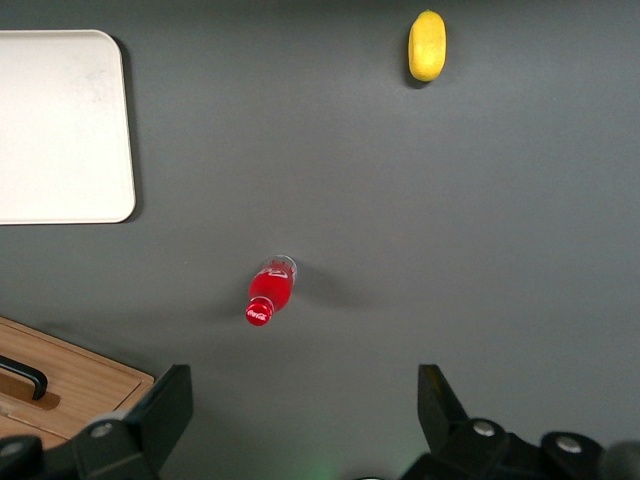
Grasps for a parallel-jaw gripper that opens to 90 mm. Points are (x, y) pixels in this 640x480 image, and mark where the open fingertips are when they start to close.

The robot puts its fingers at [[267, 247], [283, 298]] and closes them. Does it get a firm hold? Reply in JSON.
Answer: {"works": false, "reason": "slips"}

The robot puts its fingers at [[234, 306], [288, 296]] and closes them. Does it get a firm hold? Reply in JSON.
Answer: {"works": true}

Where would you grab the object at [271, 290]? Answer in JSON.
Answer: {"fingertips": [[248, 279], [258, 334]]}

